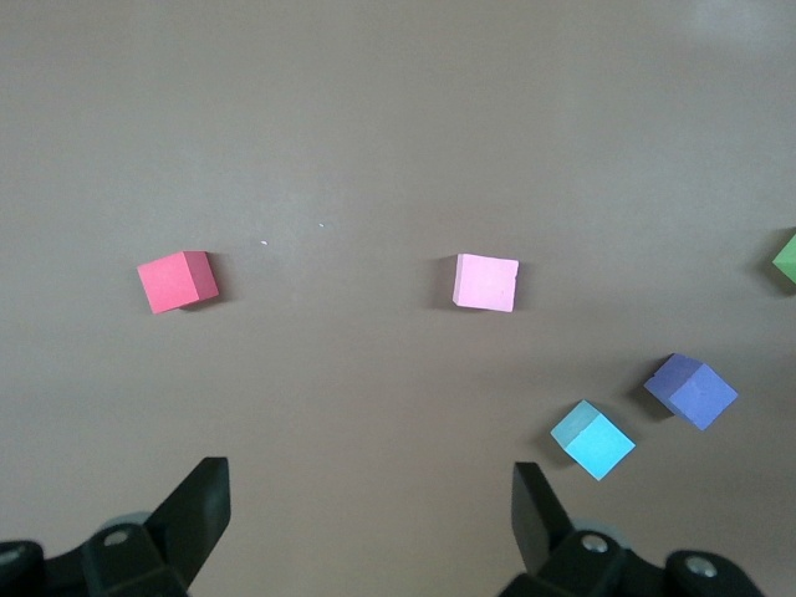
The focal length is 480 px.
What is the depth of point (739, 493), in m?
0.628
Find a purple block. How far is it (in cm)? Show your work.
Location: (692, 391)
Edge pixels: (672, 410), (711, 368)
Apparent size = sqrt((711 - 672)^2 + (410 - 368)^2) = 57 px
True size ≈ 6.5 cm
Distance = focal length * true size / apparent size = 480 * 6.5 / 57 = 54.7 cm
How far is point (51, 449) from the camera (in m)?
0.650
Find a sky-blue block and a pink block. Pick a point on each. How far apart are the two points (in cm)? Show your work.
Sky-blue block: pixel (587, 435), depth ≈ 56.8 cm
Pink block: pixel (178, 280), depth ≈ 57.0 cm
Gap in the image plane ≈ 51.9 cm
Depth gap = 57.0 - 56.8 = 0.2 cm
Total distance = sqrt(gap in the image plane^2 + depth gap^2) = sqrt(51.9^2 + 0.2^2) = 51.9 cm
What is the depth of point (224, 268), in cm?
61.8
